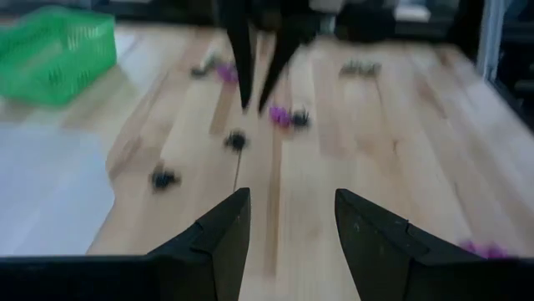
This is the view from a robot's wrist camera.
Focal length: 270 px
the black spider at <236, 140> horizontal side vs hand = left
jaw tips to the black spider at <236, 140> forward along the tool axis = 20 cm
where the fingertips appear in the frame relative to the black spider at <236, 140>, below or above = below
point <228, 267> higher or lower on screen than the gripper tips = lower
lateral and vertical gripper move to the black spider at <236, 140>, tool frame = 5 cm left and 4 cm down
